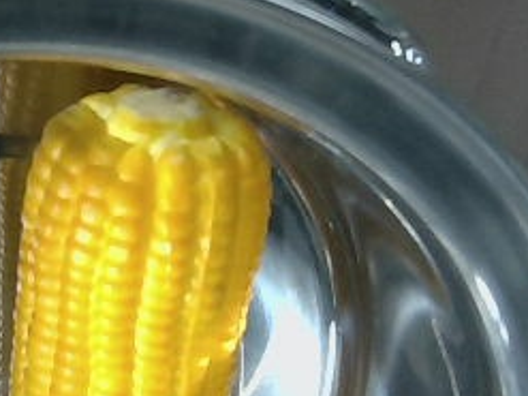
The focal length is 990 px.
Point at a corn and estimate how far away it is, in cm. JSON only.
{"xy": [148, 178], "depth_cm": 18.5}
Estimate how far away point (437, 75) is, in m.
0.31
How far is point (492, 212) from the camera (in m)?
0.18
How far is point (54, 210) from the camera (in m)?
0.19
